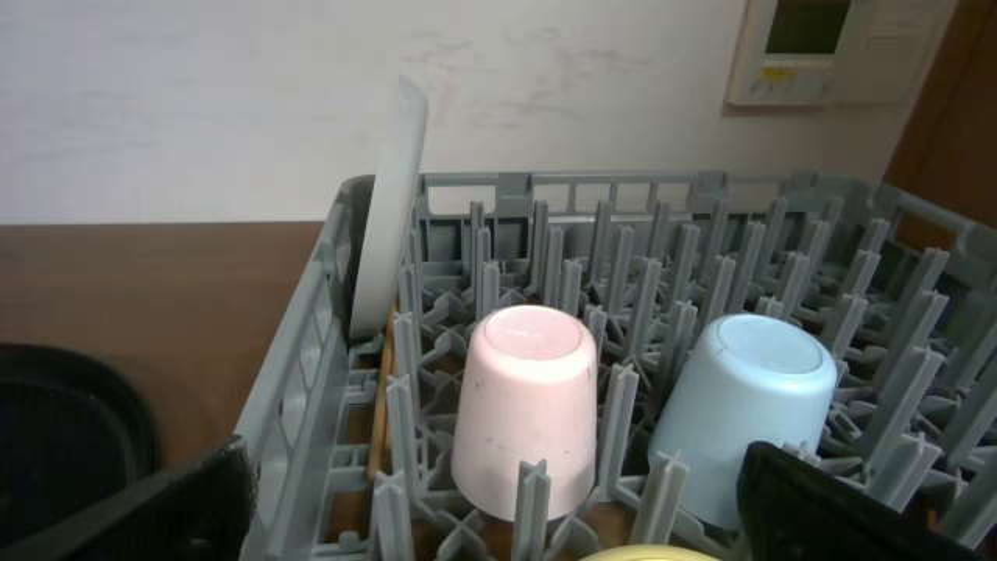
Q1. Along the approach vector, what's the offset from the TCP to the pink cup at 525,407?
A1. About 0.10 m.

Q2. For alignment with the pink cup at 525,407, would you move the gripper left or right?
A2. Right.

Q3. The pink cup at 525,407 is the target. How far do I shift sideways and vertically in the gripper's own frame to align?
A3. 0.01 m right / 0.07 m down.

